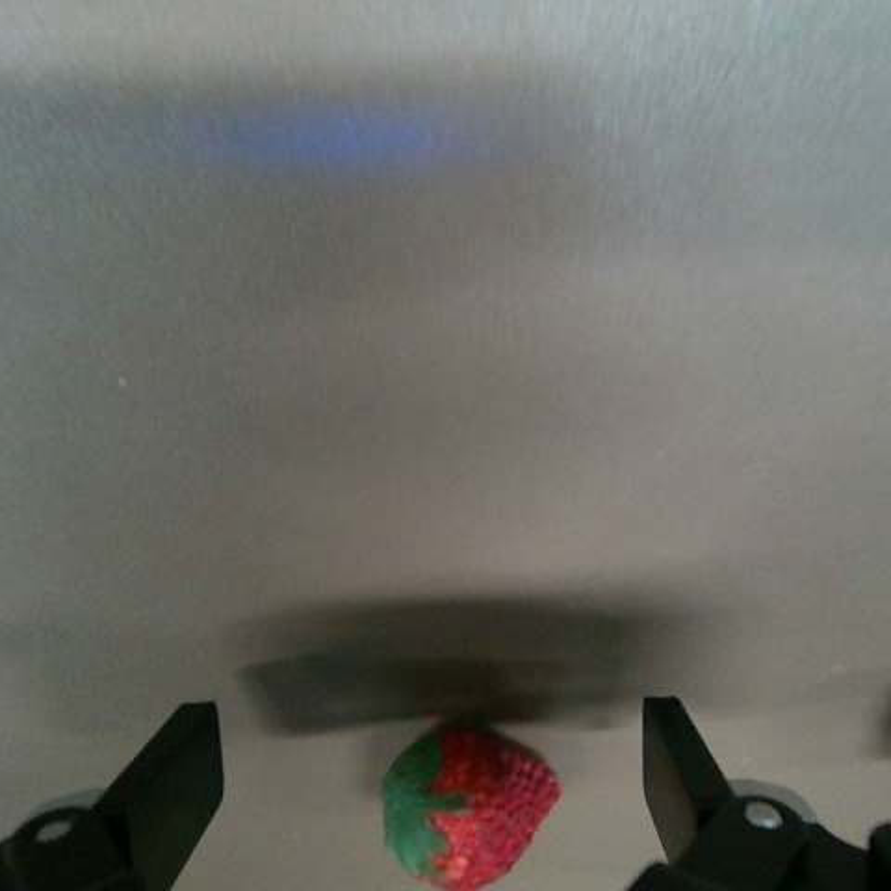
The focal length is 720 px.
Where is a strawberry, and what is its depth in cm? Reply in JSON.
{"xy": [468, 797], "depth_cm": 14.8}
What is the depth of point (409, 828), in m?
0.149
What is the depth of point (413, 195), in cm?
11.1
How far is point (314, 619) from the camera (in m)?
0.147
